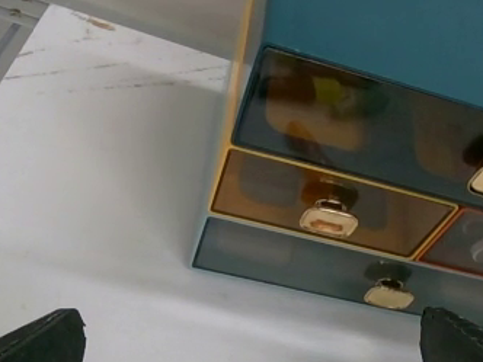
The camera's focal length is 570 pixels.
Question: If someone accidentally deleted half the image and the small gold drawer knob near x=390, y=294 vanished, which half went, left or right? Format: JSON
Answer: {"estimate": "right"}

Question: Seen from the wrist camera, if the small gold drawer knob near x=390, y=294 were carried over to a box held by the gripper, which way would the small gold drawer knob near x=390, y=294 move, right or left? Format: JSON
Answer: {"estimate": "left"}

